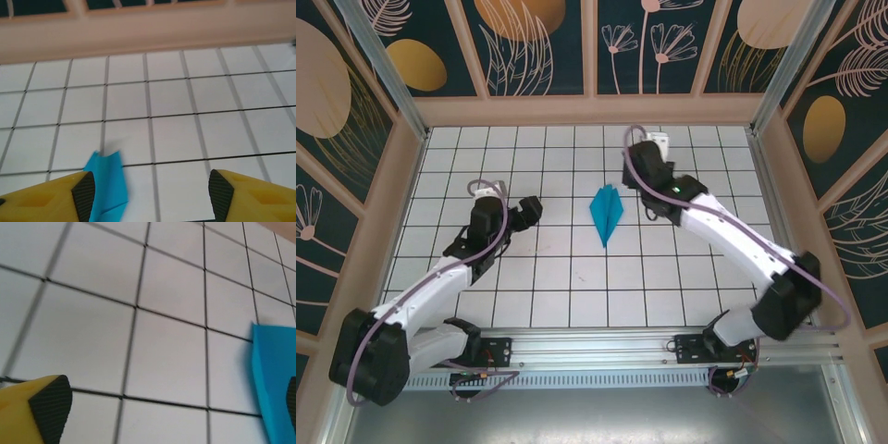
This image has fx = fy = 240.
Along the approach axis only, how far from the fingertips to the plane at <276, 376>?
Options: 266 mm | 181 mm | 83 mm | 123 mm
181 mm
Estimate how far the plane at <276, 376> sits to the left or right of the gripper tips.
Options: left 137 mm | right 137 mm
right 137 mm
